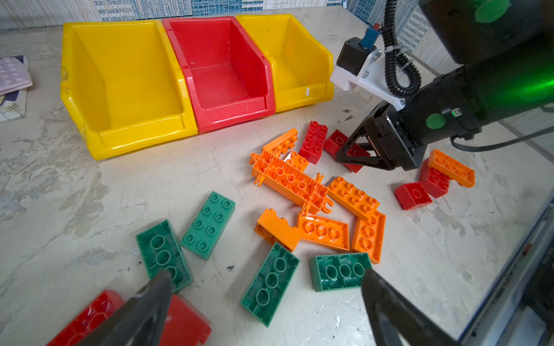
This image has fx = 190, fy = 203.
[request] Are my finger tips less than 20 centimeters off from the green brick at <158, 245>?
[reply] Yes
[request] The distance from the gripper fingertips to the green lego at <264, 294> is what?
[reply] Close to 118 millimeters.
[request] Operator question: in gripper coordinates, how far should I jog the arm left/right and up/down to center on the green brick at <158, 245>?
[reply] Move the gripper 109 millimeters to the left and 70 millimeters down.
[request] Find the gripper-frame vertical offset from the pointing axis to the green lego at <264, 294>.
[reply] The gripper's vertical error to the green lego at <264, 294>, expressed in its own frame, is 103 millimeters down.
